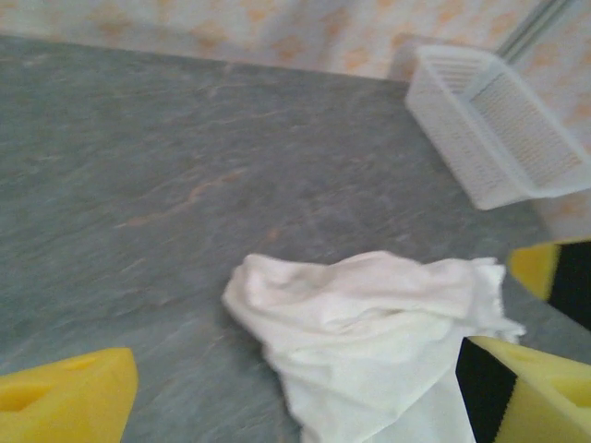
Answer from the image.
the spot at pixel x=70, y=315 distance to camera:
34.5 centimetres
the spot at pixel x=175, y=30 distance to camera:
56.2 centimetres
the spot at pixel x=429, y=231 distance to camera:
57.3 centimetres
the spot at pixel x=408, y=64 distance to camera:
75.1 centimetres
the spot at pixel x=424, y=382 distance to camera:
37.7 centimetres
the spot at pixel x=377, y=256 distance to camera:
45.6 centimetres
the spot at pixel x=38, y=101 depth value:
45.5 centimetres
